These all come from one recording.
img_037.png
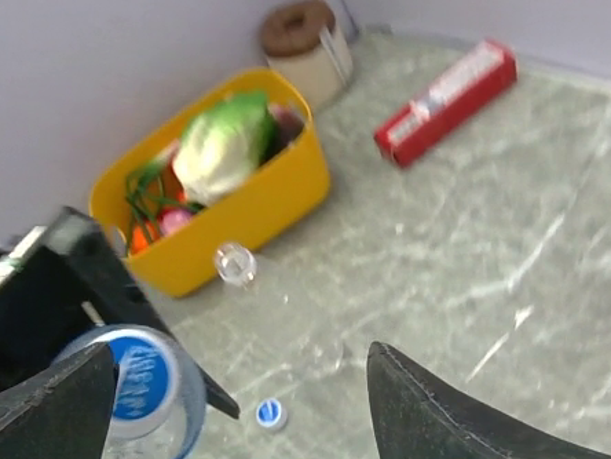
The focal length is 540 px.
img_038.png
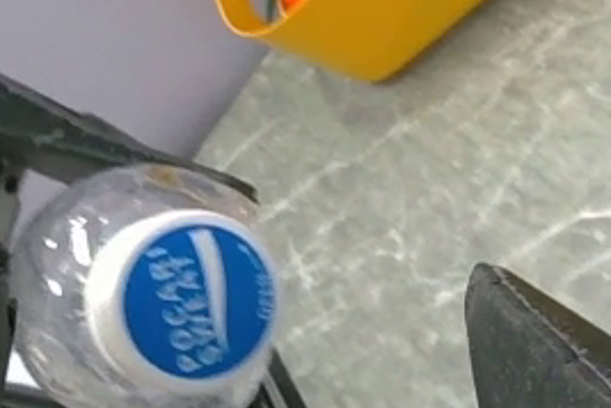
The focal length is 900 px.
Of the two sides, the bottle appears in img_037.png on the left.
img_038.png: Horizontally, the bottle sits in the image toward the left.
